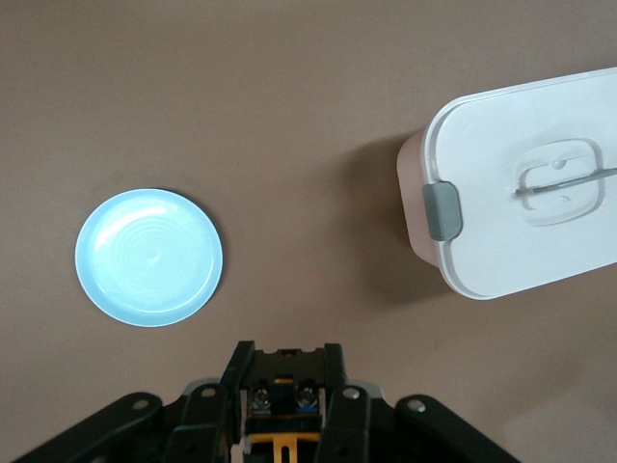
Operator: In three-dimensional space, how far apart are the spot at pixel (77,403) and the blue plate at (148,256) in millimetres? Roughly is fine.
Robot: ~230 millimetres
Operator: In three-dimensional space, how far apart are the spot at pixel (105,285) and the spot at pixel (556,165) in millimetres? Roughly is fine.
Robot: ~588 millimetres
Operator: In three-dimensional space, how far apart are the spot at pixel (388,80) and the spot at pixel (578,140) in millimetres? Roughly is fine.
Robot: ~256 millimetres
Operator: In three-dimensional space, how far apart are the spot at pixel (300,78) and the spot at pixel (364,35) in millimetres? Roughly is fine.
Robot: ~114 millimetres
Operator: The blue plate at (148,256) — depth in millimetres? Roughly is fine.
Robot: ~505 millimetres
Operator: How far is the spot at pixel (105,285) from where the picture was taken in millimetres? Roughly is fine.
Robot: ~497 millimetres
